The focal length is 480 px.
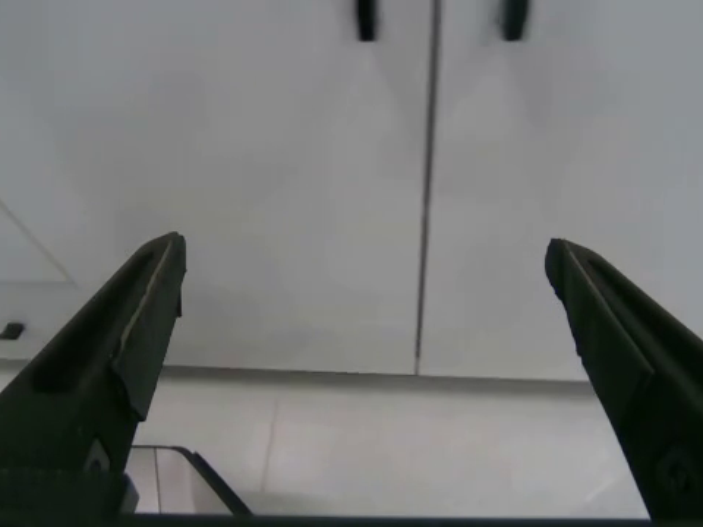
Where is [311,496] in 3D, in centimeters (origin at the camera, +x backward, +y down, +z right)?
(-61.0, 29.9, -5.1)

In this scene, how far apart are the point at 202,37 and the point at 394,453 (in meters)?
0.54

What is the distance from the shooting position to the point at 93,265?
0.48 meters

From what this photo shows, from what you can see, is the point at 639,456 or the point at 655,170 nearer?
the point at 639,456

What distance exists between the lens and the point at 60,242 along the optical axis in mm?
454

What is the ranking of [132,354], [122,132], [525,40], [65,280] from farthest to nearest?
[65,280], [122,132], [525,40], [132,354]

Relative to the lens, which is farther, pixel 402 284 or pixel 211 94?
pixel 402 284

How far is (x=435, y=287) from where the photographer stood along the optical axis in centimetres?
42.1

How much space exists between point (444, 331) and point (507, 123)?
24.2 cm

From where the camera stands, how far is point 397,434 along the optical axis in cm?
63.6

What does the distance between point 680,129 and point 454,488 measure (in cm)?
47.7

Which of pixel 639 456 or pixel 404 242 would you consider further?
pixel 404 242

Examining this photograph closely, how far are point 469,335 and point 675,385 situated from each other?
1.383 feet

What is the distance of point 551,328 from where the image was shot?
0.48 m

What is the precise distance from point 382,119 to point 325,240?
125 millimetres

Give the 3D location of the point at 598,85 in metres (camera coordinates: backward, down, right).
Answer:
(-0.273, -0.100, 0.139)

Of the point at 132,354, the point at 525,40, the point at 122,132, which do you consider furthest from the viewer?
the point at 122,132

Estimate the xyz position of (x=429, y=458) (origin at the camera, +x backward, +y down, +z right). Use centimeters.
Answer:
(-61.7, 25.1, 10.0)

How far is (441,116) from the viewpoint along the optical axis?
0.29 metres

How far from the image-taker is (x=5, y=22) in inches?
10.83

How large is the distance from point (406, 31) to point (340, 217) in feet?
0.49

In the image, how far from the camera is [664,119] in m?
0.29

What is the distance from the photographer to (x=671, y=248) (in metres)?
0.37
